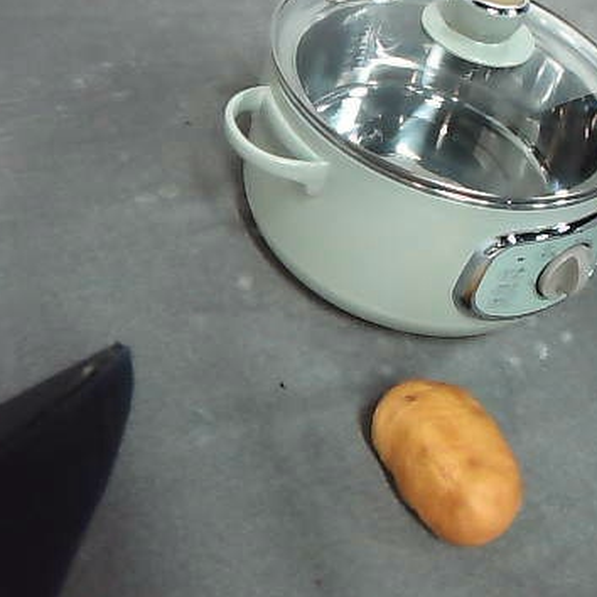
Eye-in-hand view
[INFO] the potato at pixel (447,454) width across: 6.0 cm
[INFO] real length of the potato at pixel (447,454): 9.1 cm
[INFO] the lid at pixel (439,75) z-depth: 44.9 cm
